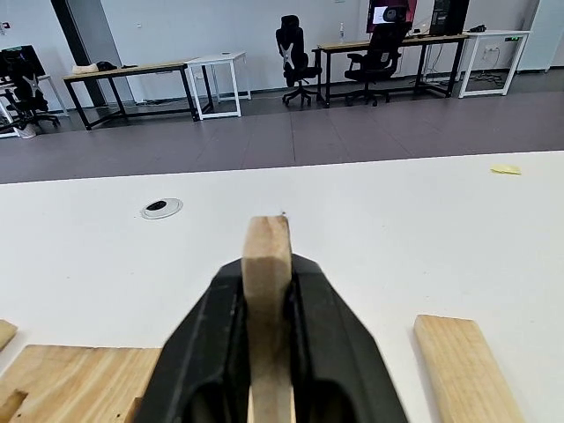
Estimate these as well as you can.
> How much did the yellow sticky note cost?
Can't tell from the photo.
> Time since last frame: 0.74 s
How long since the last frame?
0.74 s
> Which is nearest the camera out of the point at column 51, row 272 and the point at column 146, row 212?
Of the point at column 51, row 272 and the point at column 146, row 212, nearest the camera position is the point at column 51, row 272.
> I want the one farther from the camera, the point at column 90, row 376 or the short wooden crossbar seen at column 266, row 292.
Ranking the point at column 90, row 376 and the short wooden crossbar seen at column 266, row 292 by depth, the farther comes out as the point at column 90, row 376.
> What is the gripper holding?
A wooden block.
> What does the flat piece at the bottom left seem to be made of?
It seems to be made of wood.
